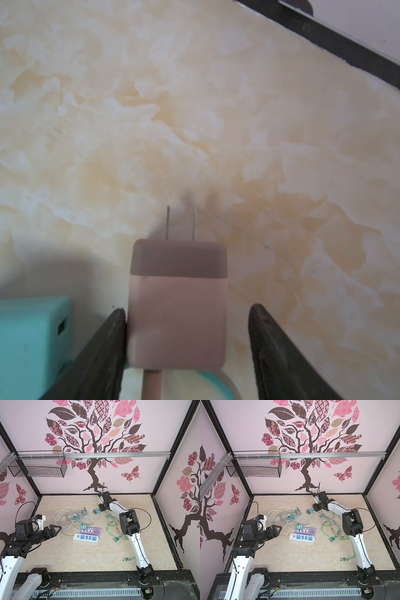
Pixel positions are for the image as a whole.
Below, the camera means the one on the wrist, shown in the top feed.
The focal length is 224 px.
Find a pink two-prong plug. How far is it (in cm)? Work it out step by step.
Location: (177, 304)
Edges: (128, 302), (227, 304)
Apparent span = sqrt((227 - 128)**2 + (304 - 302)**2) = 99 px
Real span ~ 4.2 cm
Distance = focal length * real span / apparent span = 224 * 4.2 / 99 = 9.5 cm
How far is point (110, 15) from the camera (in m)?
0.14
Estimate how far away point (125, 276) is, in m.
0.12
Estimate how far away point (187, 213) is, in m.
0.12
